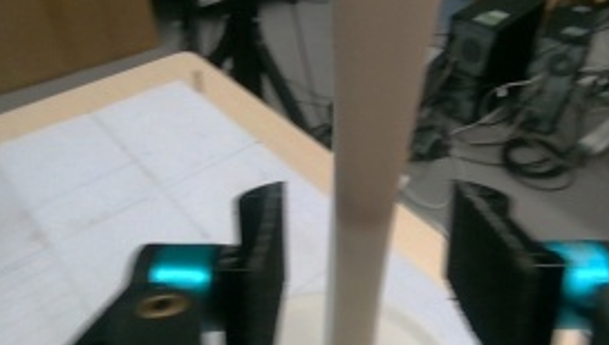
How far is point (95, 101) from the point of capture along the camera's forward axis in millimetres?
684

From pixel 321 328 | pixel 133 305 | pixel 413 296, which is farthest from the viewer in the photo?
pixel 413 296

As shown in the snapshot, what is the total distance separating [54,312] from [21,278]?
2.25 inches

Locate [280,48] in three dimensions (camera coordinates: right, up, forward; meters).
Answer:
(-0.104, 0.561, 2.249)

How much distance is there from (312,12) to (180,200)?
2.19 m

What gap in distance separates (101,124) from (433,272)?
449 millimetres

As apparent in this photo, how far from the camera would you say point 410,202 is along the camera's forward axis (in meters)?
1.46

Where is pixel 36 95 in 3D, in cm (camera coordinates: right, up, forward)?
(-103.0, 29.6, 191.8)

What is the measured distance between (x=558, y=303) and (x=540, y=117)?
1.79 meters

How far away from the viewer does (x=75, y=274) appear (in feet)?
1.49

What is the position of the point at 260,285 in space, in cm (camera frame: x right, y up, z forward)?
(-0.7, -1.8, 7.7)

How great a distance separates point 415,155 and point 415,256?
46.72 inches

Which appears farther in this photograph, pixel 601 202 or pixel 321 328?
pixel 601 202

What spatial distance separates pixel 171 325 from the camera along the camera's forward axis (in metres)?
0.06

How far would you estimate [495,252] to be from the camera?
0.08 metres

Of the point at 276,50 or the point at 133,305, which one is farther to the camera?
the point at 276,50

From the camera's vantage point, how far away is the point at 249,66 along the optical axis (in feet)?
4.92

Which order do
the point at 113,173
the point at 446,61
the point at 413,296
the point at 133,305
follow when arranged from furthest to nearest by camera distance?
the point at 446,61 → the point at 113,173 → the point at 413,296 → the point at 133,305

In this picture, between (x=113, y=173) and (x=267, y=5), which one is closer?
(x=113, y=173)

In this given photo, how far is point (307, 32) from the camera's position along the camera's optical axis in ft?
7.78

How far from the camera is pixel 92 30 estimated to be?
1.99 metres

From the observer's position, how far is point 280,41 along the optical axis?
229.8 cm

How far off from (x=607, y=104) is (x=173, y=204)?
188.6 cm
